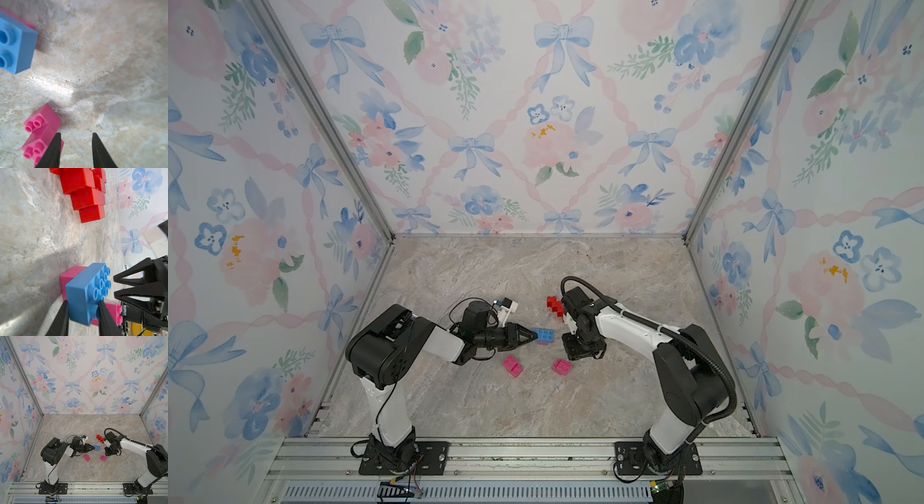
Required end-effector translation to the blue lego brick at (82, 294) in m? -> 0.001 metres to the left; 0.021 metres up; 0.007 metres back
